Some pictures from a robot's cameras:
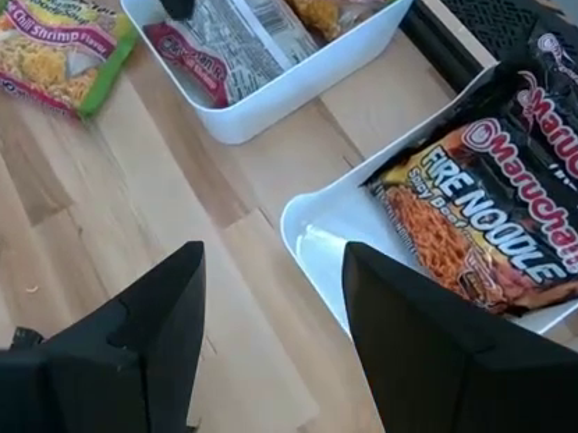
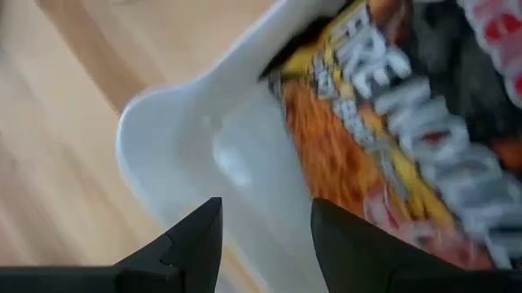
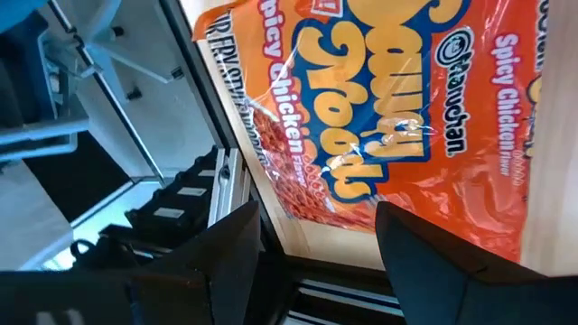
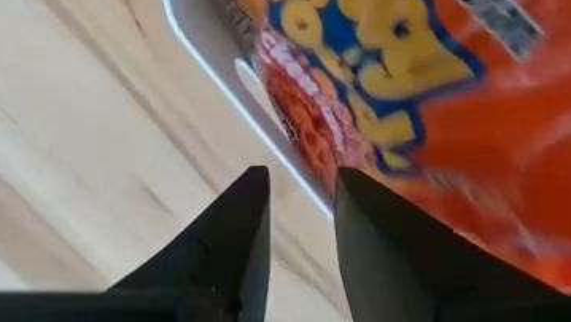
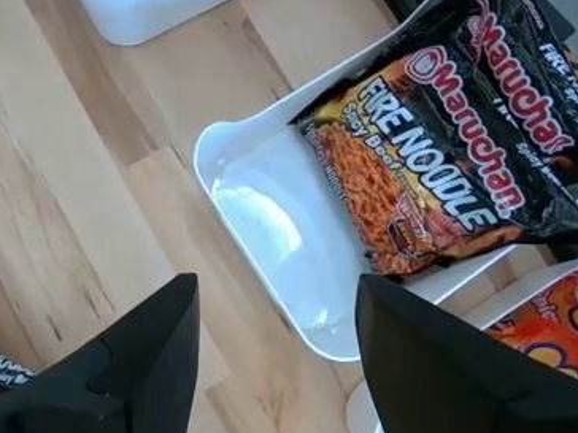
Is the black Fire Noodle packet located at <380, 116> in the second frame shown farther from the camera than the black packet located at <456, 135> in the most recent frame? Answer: no
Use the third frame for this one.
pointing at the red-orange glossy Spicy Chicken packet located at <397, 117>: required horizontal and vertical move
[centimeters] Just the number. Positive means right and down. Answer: 2.5, -3.6
